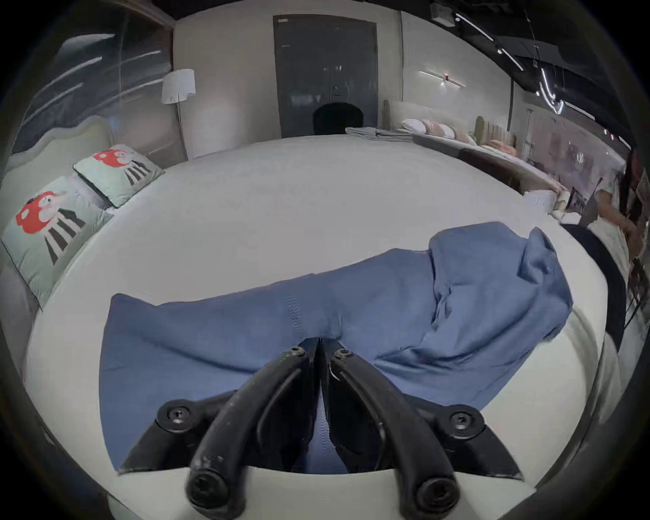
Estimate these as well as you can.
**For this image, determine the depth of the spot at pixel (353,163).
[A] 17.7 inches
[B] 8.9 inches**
A

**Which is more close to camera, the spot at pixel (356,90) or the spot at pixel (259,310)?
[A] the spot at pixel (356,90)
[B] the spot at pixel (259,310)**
B

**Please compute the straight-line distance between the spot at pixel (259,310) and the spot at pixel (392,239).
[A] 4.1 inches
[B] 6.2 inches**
B

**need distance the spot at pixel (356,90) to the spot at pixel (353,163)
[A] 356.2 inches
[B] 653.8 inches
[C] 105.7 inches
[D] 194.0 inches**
C

